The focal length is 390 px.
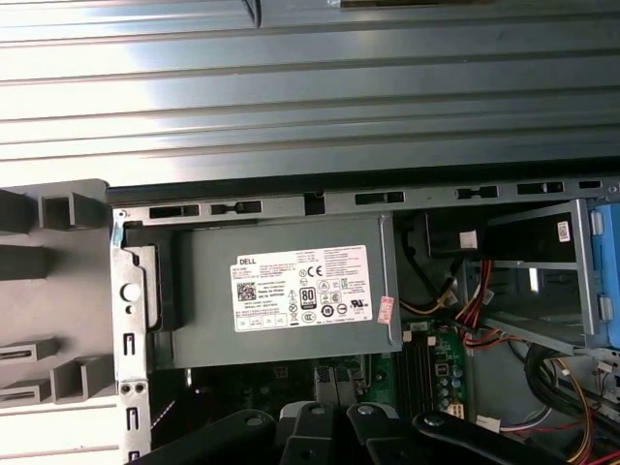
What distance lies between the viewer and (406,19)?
385 mm

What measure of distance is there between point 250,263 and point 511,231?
203 millimetres

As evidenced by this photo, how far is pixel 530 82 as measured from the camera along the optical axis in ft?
1.258

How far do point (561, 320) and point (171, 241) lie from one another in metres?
0.324

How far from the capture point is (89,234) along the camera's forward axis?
14.28 inches

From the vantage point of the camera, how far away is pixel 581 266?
0.215m

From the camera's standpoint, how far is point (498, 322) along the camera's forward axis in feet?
1.013

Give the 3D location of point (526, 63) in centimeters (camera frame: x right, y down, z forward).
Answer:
(22.1, -17.9, 38.5)

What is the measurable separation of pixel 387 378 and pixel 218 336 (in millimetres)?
200

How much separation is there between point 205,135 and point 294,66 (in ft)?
0.366

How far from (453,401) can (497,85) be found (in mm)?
309

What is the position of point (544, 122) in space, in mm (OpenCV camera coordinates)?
(237, -117, 381)

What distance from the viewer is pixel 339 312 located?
0.215 m

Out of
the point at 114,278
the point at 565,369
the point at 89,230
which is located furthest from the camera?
the point at 89,230

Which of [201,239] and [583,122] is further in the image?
[583,122]

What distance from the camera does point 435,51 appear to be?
384 millimetres

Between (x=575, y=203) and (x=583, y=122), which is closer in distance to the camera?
(x=575, y=203)

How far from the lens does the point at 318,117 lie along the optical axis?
0.377 metres

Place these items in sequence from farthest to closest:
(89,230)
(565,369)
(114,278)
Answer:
(89,230), (565,369), (114,278)

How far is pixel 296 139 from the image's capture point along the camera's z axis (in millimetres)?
376

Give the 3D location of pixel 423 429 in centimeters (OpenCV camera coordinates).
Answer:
(3.1, 5.0, 10.1)

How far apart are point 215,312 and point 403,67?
30.9 cm
